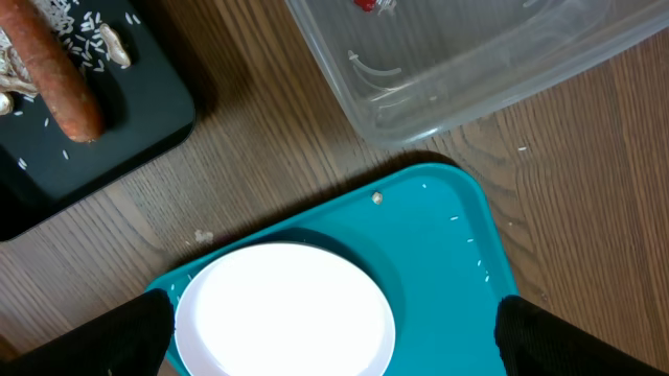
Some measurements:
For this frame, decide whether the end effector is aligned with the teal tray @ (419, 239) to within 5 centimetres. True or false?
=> false
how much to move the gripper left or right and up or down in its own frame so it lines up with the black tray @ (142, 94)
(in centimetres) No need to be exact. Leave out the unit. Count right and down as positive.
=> [-14, -3]
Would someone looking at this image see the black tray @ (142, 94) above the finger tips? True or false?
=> true
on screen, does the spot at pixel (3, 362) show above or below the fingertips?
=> below
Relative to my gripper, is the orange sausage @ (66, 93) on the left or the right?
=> left
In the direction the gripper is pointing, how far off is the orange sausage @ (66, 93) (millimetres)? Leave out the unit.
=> 149
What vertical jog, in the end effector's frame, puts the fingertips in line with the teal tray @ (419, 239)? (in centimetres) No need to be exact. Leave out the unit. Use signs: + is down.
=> 9
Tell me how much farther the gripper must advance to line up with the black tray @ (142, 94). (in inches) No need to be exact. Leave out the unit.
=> 7
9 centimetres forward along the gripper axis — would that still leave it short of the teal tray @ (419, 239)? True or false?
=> true
